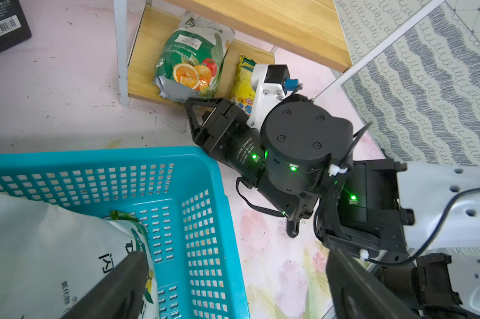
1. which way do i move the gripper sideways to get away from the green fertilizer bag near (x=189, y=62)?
right
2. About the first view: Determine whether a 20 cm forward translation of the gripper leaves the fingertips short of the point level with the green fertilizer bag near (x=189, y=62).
Yes.
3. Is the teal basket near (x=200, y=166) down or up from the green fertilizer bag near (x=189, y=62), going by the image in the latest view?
down
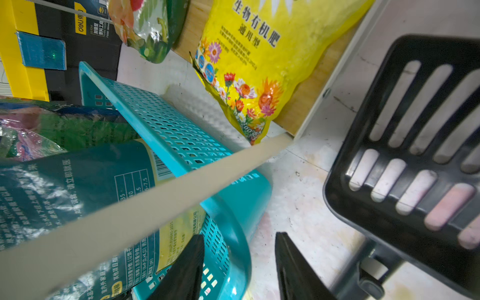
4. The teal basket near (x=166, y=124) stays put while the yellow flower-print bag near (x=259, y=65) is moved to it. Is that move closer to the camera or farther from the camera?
farther
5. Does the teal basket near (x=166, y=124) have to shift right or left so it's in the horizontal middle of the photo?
right
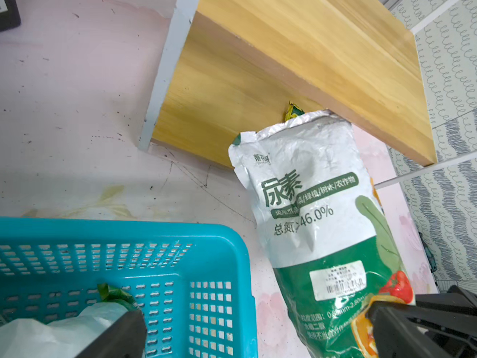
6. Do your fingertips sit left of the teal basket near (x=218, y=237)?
No.
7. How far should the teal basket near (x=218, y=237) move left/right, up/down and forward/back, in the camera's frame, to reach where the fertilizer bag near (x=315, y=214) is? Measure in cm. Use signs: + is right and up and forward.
+8.1, +2.6, -4.7
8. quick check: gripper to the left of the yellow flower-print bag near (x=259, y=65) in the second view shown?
Yes.
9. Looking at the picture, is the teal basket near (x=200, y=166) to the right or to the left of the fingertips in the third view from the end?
left
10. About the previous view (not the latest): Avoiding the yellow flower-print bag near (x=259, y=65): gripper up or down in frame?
down
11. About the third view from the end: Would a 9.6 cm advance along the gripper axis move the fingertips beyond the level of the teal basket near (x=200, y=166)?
No.
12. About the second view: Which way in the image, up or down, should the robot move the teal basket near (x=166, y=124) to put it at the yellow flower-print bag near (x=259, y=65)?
up
